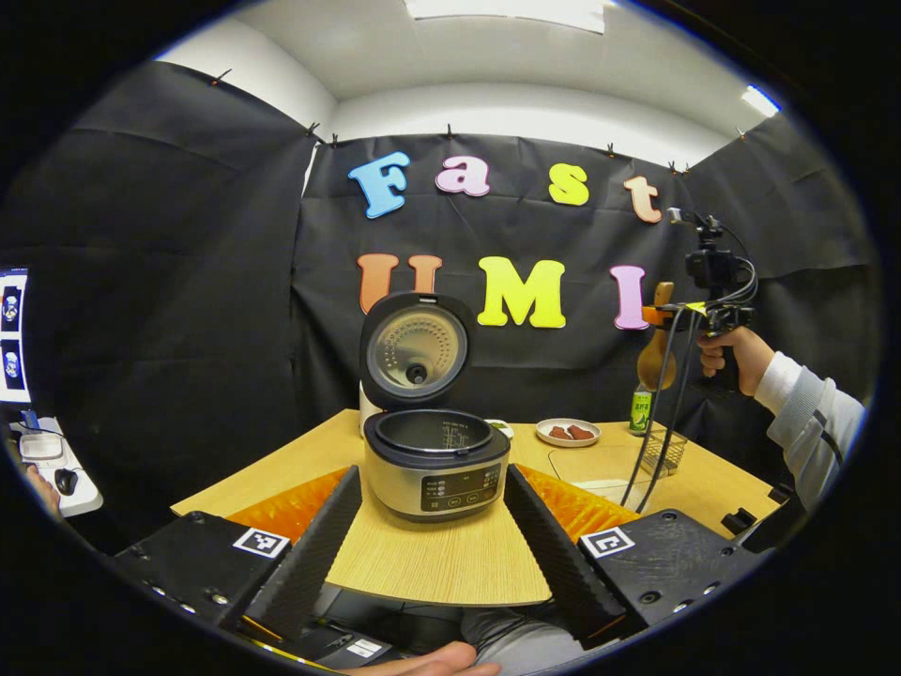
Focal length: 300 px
1. the lid located at (418, 327) how wide
A. 50 millimetres
B. 102 millimetres
C. 206 millimetres
C. 206 millimetres
